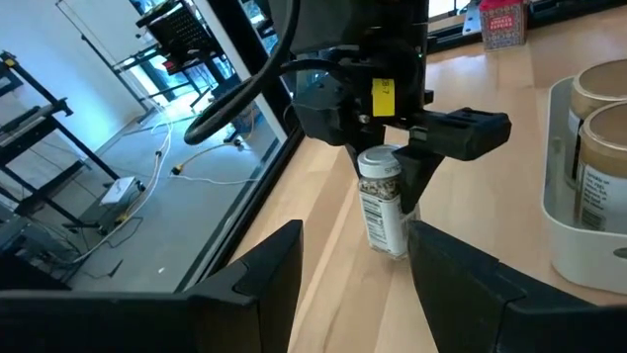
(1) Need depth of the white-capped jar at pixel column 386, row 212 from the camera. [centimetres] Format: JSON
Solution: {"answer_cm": 29}
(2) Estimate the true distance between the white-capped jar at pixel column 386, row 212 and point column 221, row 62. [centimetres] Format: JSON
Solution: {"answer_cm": 296}
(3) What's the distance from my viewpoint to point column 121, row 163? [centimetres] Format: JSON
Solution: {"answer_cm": 405}
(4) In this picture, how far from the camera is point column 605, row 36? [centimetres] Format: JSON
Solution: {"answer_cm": 47}
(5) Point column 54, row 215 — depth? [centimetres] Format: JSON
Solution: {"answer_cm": 318}
